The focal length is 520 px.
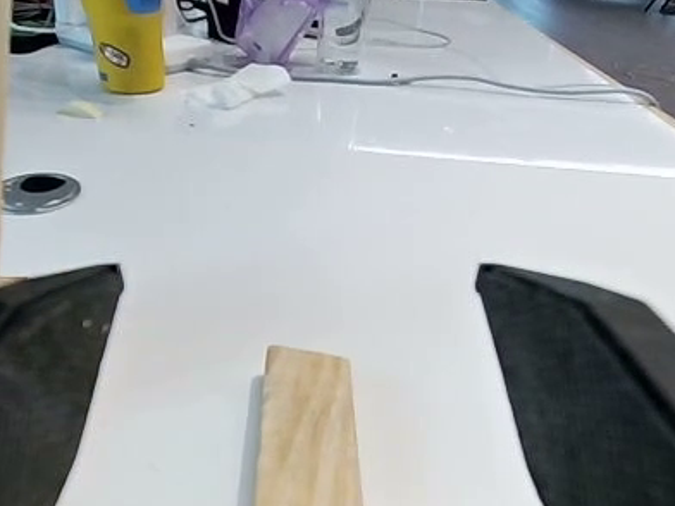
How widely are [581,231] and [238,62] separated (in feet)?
1.515

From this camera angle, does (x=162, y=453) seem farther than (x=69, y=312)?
Yes

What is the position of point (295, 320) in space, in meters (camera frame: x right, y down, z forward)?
(-0.021, 0.034, 0.261)

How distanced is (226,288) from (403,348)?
0.320 ft

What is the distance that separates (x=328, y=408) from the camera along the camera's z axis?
0.191 meters

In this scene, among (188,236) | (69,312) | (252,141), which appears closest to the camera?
(69,312)

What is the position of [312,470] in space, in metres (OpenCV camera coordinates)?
(-0.008, 0.071, 0.169)

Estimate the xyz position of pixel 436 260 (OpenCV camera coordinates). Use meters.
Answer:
(0.059, 0.005, 0.323)

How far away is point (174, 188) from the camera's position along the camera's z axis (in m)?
0.366

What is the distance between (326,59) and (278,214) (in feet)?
1.249

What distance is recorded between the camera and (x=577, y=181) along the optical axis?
0.447m

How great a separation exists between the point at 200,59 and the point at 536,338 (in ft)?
2.119

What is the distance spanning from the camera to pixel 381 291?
29.1 cm

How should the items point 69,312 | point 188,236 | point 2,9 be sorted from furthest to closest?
point 188,236, point 2,9, point 69,312

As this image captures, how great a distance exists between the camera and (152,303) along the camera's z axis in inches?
10.17

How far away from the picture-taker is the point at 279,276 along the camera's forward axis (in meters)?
0.290

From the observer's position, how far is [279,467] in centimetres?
16.8

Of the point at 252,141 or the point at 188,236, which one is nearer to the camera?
the point at 188,236

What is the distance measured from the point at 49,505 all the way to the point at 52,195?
31.1 cm

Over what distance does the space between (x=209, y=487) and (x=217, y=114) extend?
15.85 inches

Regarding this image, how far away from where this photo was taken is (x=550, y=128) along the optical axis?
21.76 inches

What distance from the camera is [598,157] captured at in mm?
497

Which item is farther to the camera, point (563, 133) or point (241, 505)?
point (563, 133)
